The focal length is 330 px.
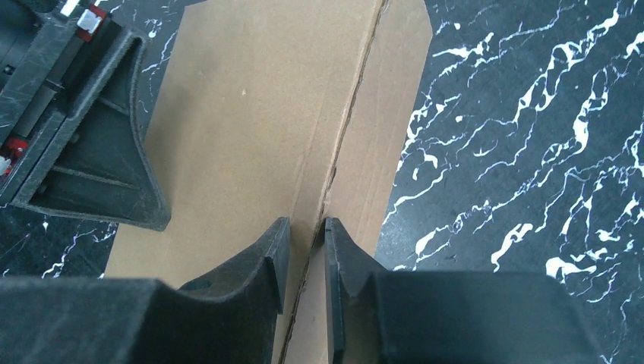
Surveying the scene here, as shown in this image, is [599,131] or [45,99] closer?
[45,99]

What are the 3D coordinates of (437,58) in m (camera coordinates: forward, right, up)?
(0.313, 0.109, 0.121)

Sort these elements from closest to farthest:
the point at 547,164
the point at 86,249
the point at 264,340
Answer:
the point at 264,340 < the point at 86,249 < the point at 547,164

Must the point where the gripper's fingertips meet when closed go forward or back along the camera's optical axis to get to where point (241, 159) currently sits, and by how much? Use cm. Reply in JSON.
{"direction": "forward", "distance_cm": 4.7}

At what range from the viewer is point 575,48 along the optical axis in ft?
1.05

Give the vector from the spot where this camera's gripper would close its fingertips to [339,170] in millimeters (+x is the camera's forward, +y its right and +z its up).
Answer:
(15, 16, 25)

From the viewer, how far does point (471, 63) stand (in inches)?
12.39

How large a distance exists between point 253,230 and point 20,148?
0.388 ft

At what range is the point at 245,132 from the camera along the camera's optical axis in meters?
0.20

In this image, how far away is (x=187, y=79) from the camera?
24.0cm

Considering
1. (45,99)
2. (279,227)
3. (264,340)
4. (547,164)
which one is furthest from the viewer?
(547,164)

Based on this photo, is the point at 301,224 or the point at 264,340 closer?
the point at 264,340

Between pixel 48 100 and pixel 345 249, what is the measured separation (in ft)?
0.55

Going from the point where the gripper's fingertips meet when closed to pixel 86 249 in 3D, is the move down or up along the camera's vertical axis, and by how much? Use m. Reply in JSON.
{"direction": "down", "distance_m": 0.040}

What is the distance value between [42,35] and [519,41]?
0.37 metres

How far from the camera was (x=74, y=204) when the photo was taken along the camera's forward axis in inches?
6.86

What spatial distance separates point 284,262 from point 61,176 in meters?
0.13

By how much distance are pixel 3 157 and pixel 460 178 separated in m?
0.32

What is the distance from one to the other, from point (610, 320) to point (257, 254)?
37.9 centimetres

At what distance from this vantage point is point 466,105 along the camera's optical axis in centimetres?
31.3

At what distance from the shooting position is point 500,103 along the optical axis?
31.4 centimetres

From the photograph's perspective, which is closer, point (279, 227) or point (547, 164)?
point (279, 227)

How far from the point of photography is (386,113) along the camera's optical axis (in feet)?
0.64

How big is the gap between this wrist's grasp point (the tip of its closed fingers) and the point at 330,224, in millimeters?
22

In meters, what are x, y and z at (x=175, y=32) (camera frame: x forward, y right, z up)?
(0.302, -0.137, 0.141)

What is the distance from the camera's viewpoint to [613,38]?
1.057ft

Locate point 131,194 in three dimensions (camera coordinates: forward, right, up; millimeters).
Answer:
(193, -113, -5)
